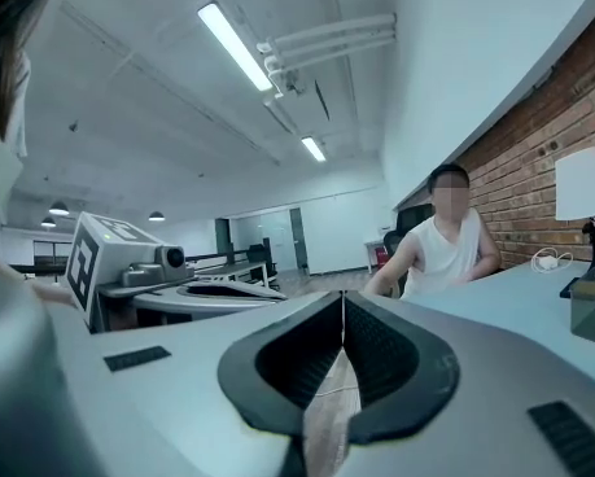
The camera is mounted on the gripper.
So is the surface at (348, 175) further from the camera than 9 ft, would you say? Answer in JSON. -> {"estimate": true}
Is the surface at (305, 197) more than 7 ft from where the picture was taken? Answer in JSON. -> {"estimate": true}
i need the depth for the surface at (336, 239)
(Unit: feet) Answer in JSON. -> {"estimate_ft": 16.1}
Give me the range from the camera to the surface at (283, 254). (Unit: feet) Answer in JSON. -> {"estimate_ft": 17.4}
Can you tell how far the surface at (490, 112) is from the camera in feet? Answer in JSON. -> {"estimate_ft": 1.4}
